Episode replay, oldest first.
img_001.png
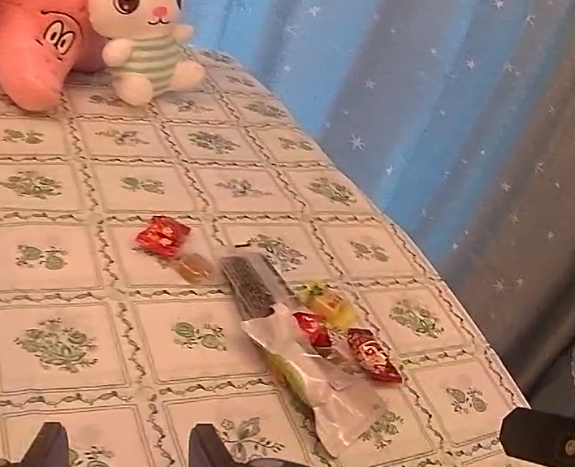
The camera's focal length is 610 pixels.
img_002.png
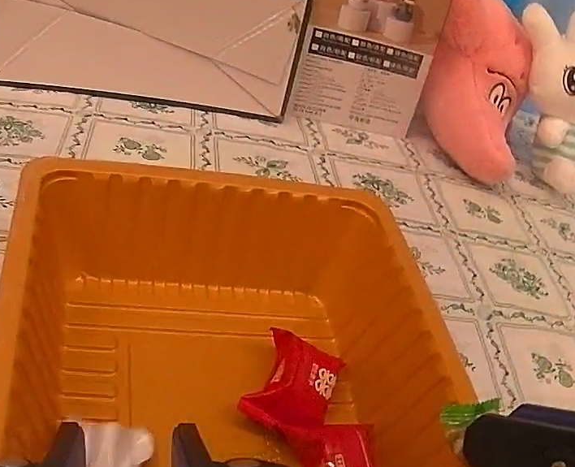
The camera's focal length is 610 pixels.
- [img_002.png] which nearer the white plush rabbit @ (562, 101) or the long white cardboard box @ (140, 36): the long white cardboard box
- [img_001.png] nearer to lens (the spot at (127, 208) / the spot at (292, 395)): the spot at (292, 395)
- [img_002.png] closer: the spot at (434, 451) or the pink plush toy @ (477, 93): the spot at (434, 451)
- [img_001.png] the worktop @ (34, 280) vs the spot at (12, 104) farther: the spot at (12, 104)
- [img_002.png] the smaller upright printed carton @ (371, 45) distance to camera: 54.7 cm
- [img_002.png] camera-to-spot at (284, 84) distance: 53.7 cm
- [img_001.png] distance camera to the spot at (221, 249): 50.3 cm
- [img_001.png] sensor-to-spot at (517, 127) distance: 118.0 cm
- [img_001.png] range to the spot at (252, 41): 96.7 cm
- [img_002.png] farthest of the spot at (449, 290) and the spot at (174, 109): the spot at (174, 109)
